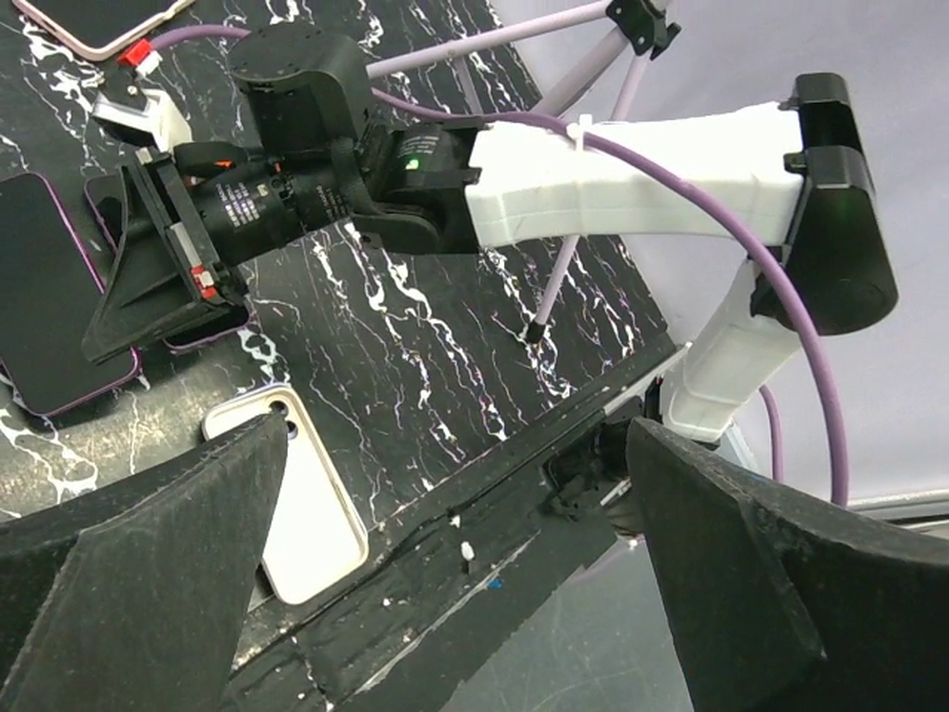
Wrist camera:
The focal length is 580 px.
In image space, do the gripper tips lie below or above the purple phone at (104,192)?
The gripper tips appear below the purple phone at (104,192) in the photo.
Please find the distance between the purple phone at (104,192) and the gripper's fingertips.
About 42.5 cm straight-line.
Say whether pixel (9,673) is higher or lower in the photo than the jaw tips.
Pixel (9,673) is lower in the photo.
